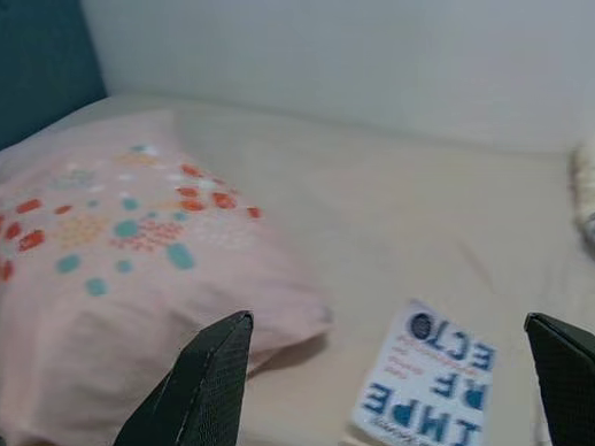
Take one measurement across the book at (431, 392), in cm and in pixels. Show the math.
True span: about 14.2 cm
Edge pixels: (372, 368), (485, 414)
Span in the image = sqrt((485 - 372)^2 + (414 - 368)^2) = 122 px
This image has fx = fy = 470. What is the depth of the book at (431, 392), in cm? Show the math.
Distance = focal length * true span / span in the image = 470 * 14.2 / 122 = 54.7 cm
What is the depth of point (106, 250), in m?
0.515
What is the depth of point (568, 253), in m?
0.797
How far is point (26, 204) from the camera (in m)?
0.598
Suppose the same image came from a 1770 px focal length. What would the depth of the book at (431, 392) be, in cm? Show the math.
Distance = focal length * true span / span in the image = 1770 * 14.2 / 122 = 206.0 cm
